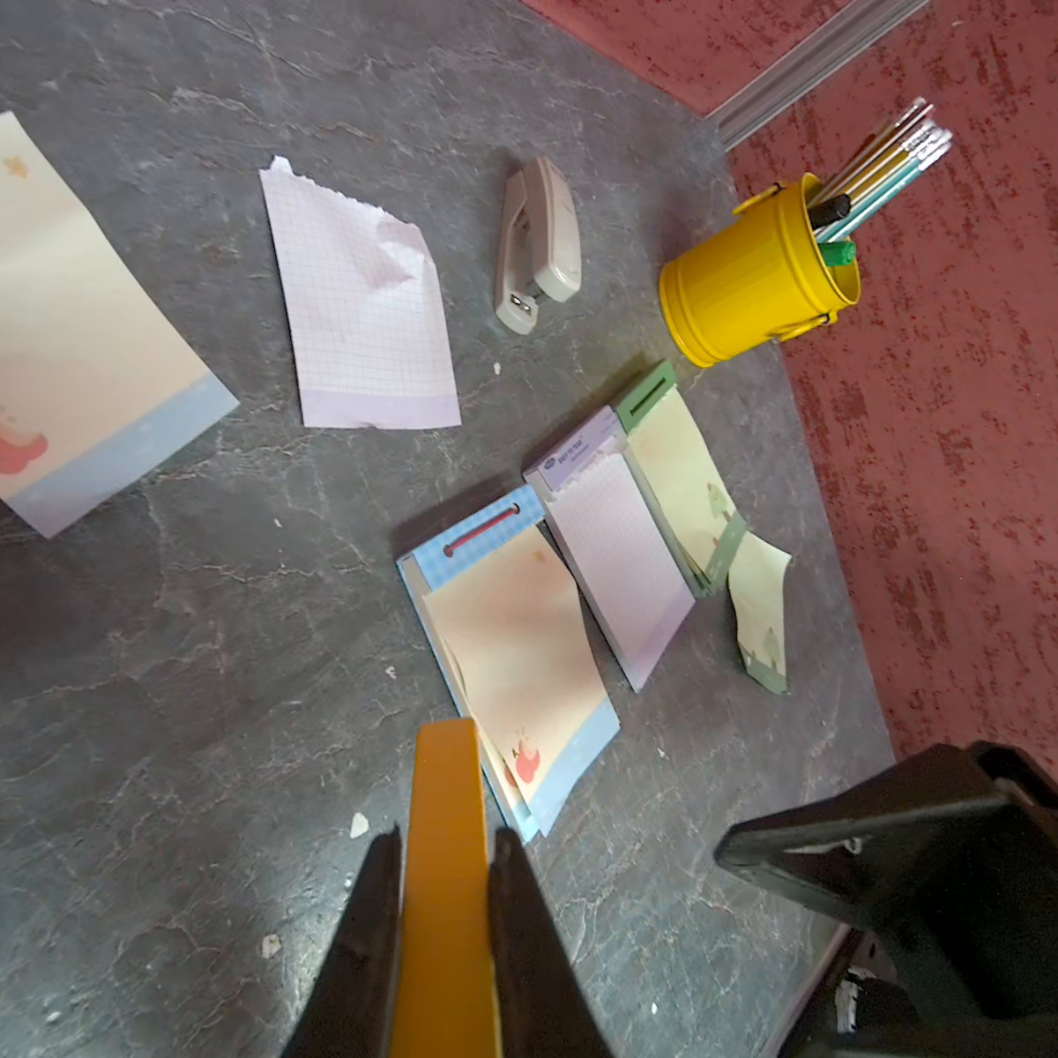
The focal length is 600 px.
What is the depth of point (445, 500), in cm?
30.9
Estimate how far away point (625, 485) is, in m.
0.400
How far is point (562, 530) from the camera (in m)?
0.350
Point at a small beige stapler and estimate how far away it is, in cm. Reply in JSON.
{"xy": [540, 222], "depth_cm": 35.2}
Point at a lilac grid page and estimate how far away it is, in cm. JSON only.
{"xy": [358, 273], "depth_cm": 29.6}
